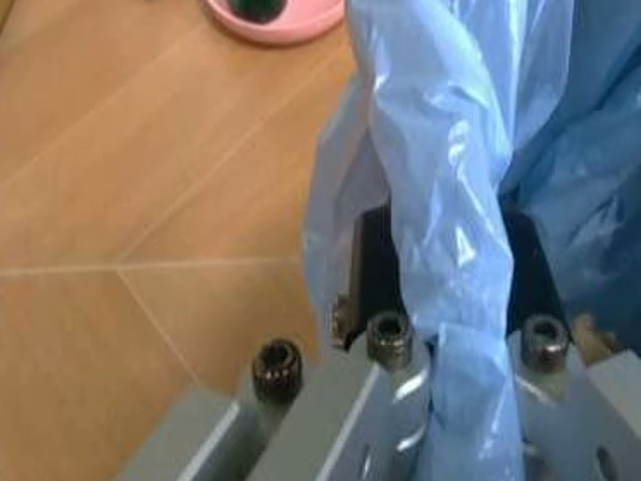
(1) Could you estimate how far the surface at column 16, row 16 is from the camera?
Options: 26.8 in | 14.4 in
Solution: 26.8 in
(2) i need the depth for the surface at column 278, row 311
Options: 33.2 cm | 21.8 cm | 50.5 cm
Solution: 50.5 cm
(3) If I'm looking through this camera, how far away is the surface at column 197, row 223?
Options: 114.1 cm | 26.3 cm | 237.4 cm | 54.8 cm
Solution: 54.8 cm
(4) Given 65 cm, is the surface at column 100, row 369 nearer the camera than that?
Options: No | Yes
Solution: Yes
